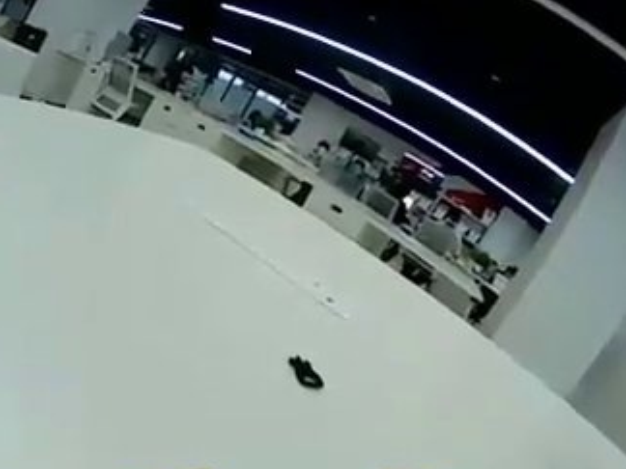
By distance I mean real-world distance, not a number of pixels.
Operator: Now find how far the spot at pixel (485, 265) is from the spot at pixel (277, 51).
Robot: 364 centimetres
Operator: How far off is the spot at pixel (485, 265) from whoever took this picture?
Robot: 420 centimetres
Operator: Guess how far the spot at pixel (134, 358) is from the lens.
Robot: 21 centimetres
Operator: camera to the spot at pixel (528, 273) distance pls
Robot: 257 centimetres
